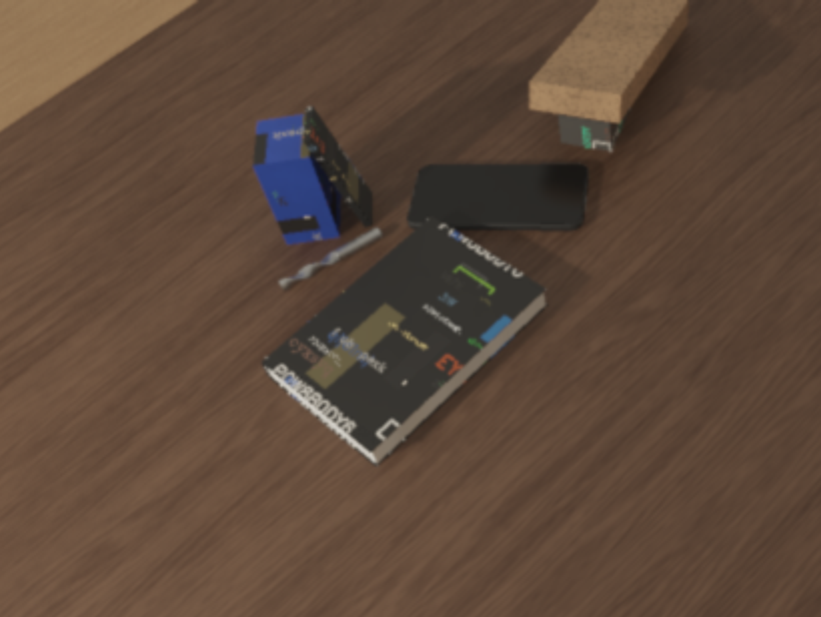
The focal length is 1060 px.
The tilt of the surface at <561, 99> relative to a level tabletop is 74°.
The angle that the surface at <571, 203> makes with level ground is 1°.
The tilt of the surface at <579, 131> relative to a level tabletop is 90°.
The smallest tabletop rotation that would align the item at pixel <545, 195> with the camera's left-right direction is 11°.
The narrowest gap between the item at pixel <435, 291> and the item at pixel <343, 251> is 3 cm.
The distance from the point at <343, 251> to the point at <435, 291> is 11 cm.
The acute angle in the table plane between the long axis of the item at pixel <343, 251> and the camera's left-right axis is 29°.
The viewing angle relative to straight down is 40°.
